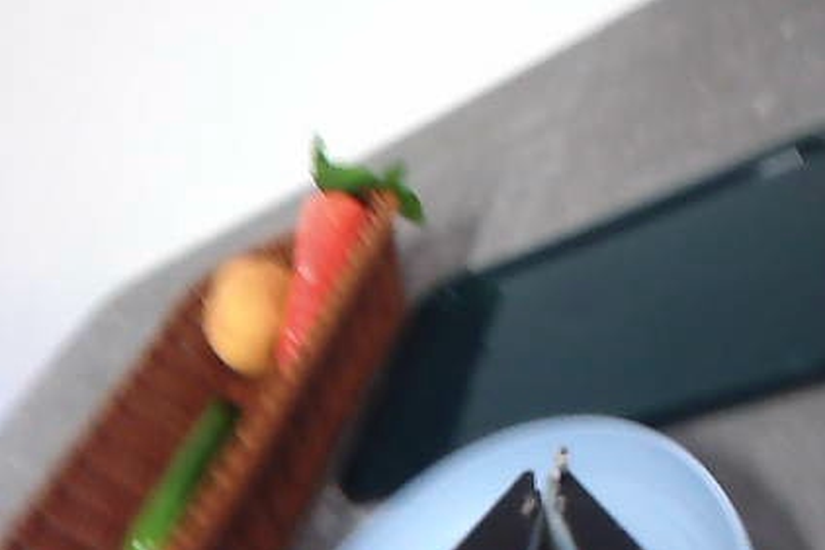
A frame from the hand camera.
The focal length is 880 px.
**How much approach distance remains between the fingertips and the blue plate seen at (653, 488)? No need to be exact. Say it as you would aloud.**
six inches

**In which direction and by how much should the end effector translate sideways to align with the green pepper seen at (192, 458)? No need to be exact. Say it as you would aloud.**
left: eight inches

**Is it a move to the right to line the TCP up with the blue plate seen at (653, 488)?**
yes

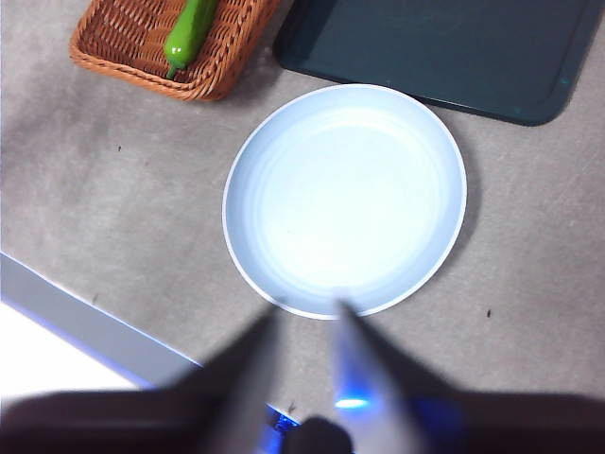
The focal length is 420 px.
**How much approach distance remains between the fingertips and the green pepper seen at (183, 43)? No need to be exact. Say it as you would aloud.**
fourteen inches

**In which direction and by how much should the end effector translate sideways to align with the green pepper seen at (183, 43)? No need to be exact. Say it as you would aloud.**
left: five inches

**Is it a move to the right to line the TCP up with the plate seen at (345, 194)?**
yes

